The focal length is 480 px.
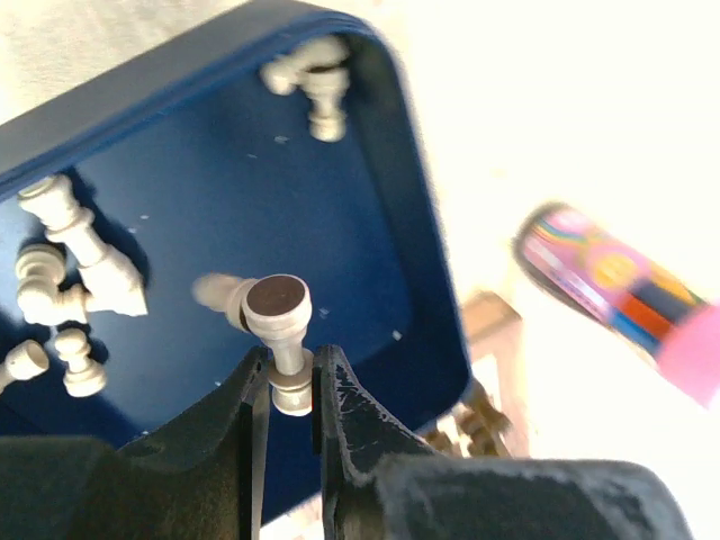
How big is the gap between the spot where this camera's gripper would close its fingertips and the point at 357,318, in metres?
0.107

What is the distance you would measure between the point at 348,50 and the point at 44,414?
19.5 cm

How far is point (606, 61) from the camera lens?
0.780 feet

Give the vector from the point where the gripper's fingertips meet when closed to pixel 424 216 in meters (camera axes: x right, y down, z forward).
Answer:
(0.041, -0.045, 0.025)

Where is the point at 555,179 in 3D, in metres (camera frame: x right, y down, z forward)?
(0.104, -0.048, 0.265)

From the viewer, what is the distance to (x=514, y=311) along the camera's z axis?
28.1cm

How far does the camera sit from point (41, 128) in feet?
0.403

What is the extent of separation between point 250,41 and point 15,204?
10.2 centimetres

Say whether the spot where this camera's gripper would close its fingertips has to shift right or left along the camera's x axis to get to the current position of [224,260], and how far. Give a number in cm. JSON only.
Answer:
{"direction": "left", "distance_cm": 3.9}

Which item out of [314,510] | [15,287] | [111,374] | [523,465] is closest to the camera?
[523,465]

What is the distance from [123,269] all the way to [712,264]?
0.425m

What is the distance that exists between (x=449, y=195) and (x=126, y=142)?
0.147 meters

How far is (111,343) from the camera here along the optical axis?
0.197 m

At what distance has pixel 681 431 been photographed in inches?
23.01

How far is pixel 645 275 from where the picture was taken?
8.86 inches

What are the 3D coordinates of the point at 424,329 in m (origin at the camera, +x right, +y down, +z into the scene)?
(0.034, 0.031, 0.259)

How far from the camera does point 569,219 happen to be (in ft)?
0.855

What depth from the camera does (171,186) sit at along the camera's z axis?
0.573 feet

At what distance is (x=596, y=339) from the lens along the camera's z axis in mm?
379

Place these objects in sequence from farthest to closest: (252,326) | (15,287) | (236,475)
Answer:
(15,287) > (252,326) > (236,475)

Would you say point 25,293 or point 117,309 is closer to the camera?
point 25,293

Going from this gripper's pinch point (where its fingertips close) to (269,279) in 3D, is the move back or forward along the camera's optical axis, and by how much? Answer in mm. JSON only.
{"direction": "back", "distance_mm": 20}

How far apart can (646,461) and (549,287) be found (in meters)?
0.462

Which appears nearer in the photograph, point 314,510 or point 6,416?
point 6,416

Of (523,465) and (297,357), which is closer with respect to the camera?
(523,465)

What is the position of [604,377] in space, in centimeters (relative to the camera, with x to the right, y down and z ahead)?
(20.6, 9.1, 42.0)

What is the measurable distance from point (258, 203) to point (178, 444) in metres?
0.134
